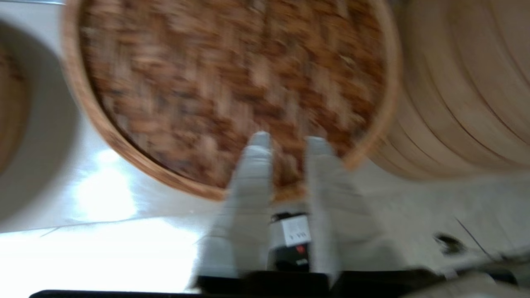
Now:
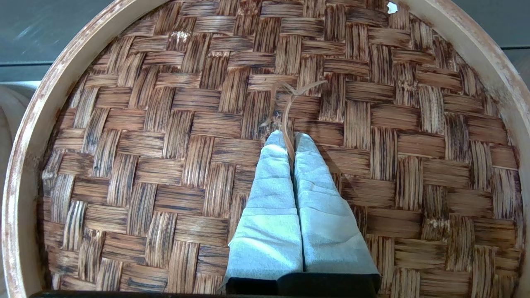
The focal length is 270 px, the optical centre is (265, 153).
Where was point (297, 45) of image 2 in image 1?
out of view
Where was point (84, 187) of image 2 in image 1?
[131, 41]
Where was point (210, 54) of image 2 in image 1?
out of view
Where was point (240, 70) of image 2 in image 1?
out of view
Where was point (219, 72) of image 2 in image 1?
out of view
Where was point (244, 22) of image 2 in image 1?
out of view
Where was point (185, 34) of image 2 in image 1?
out of view
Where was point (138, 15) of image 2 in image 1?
out of view
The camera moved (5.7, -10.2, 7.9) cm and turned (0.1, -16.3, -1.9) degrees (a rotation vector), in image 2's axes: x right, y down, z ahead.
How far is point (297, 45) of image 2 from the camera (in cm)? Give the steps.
Same point in image 1: out of view, so can't triangulate
Estimated depth ≈ 14.4 cm
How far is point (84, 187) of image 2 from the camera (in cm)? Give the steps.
Same point in image 1: (131, 41)
Lens distortion: small
With the camera's turn undone = (131, 41) rotated by (-0.1, 16.3, 1.9) degrees = (220, 49)
Parallax in y = 49 - 187 = -138 px
Pixels from centre = 49 - 153 = -104 px
Depth = (focal length · move down - pixels from centre · move ahead) / parallax = (270 · (-10.2) - (-104) · 7.9) / (-138) = (-2754 - (-821.6)) / (-138) = -1932.4 / (-138) = 14.0 cm
